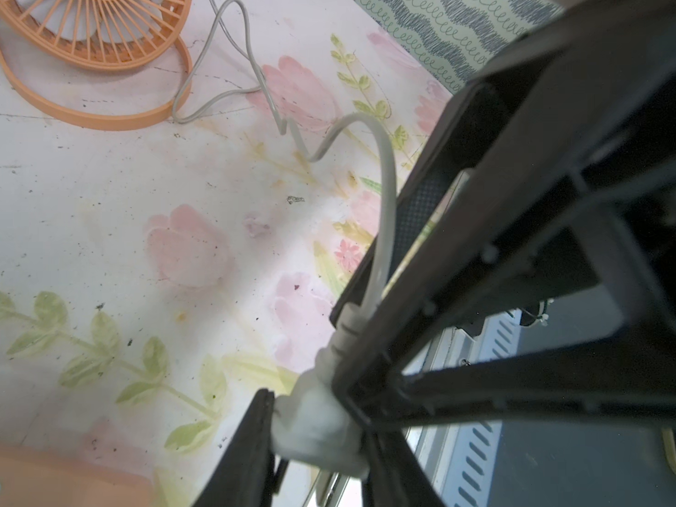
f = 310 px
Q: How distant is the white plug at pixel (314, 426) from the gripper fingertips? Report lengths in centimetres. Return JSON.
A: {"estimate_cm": 2.2}
